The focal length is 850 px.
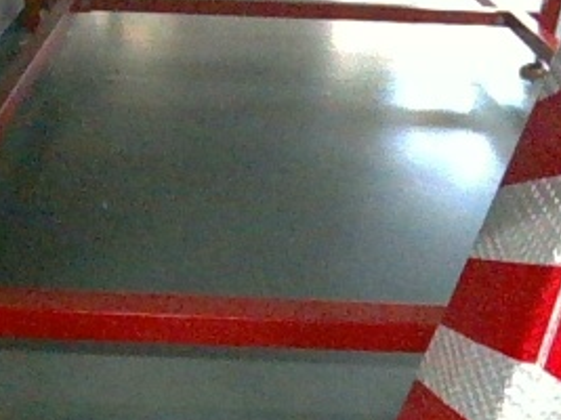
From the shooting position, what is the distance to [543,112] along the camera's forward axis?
22.94 inches

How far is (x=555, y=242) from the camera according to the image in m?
0.538

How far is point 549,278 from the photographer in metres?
0.541

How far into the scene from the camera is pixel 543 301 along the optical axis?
0.545 metres

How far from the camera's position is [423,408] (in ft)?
2.305

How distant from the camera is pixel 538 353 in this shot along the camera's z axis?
1.807 ft
